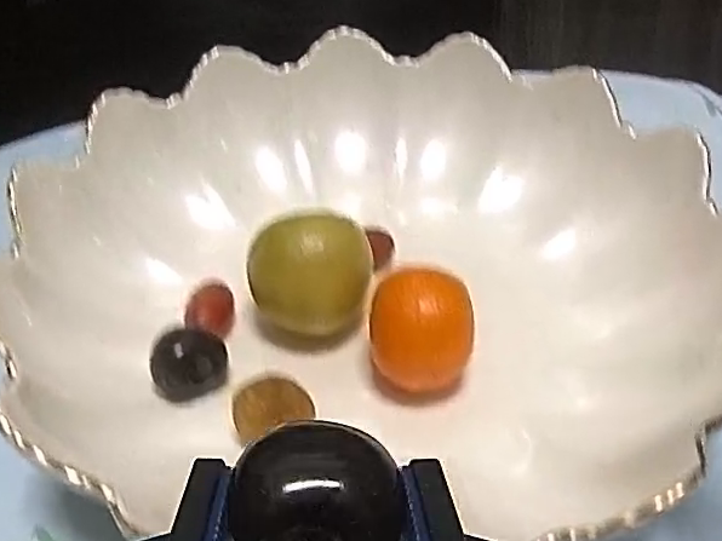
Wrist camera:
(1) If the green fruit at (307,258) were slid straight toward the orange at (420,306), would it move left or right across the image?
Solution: Right
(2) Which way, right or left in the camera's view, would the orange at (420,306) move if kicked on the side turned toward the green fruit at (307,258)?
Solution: Right
